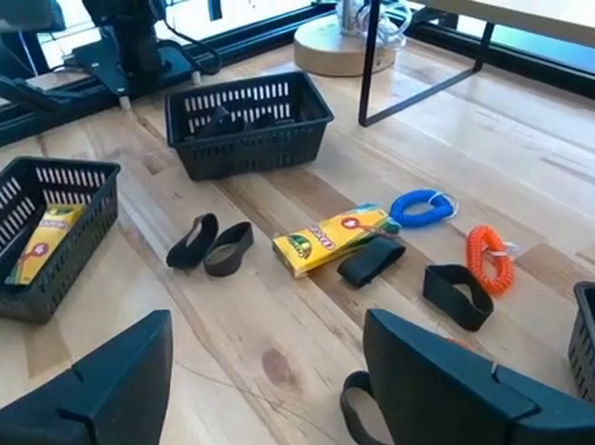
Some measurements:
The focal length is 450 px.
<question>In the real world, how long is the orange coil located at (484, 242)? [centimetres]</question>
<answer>5.0</answer>
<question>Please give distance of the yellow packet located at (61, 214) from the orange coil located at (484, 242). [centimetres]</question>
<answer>35.7</answer>
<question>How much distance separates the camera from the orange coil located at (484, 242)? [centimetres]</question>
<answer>34.9</answer>
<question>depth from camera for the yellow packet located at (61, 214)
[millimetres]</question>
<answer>404</answer>
